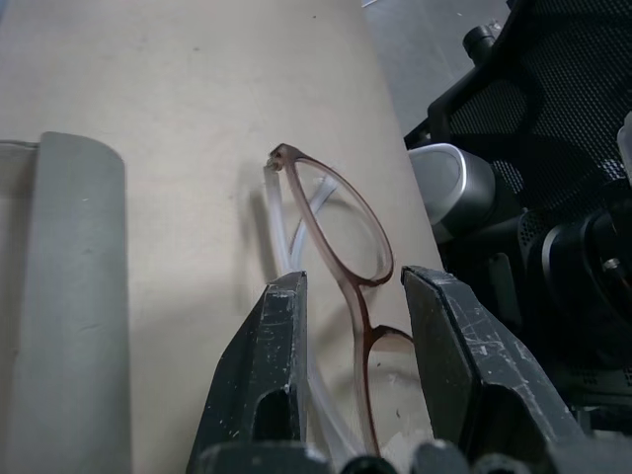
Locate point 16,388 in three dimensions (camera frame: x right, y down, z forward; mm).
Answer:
(-65, 32, 83)

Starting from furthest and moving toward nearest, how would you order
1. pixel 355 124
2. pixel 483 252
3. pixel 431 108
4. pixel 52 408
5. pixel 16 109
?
pixel 431 108 → pixel 483 252 → pixel 355 124 → pixel 16 109 → pixel 52 408

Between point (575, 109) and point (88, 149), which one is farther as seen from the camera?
point (575, 109)

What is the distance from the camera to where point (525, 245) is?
0.26m

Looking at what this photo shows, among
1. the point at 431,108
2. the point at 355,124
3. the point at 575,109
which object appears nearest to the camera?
the point at 355,124

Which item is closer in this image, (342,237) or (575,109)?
(342,237)

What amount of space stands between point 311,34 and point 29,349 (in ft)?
0.58

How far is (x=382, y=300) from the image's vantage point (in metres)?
0.14

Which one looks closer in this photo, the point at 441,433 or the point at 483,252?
the point at 441,433

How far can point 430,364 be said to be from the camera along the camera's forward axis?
81 millimetres

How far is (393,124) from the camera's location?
0.588 feet

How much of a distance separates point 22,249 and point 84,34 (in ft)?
0.31

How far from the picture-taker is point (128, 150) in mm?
134

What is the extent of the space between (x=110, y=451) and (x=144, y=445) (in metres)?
0.01

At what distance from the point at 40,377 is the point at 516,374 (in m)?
0.10

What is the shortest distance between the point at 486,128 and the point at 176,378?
0.56 metres

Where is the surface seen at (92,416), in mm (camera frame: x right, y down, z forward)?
(-50, 40, 87)

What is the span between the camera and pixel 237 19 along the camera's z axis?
0.18 metres

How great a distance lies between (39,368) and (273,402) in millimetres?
59

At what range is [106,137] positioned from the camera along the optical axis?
134 mm

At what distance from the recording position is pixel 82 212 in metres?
0.10

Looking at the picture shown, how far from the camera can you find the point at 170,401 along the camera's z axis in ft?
0.34

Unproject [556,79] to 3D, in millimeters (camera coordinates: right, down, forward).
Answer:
(289, -193, 463)
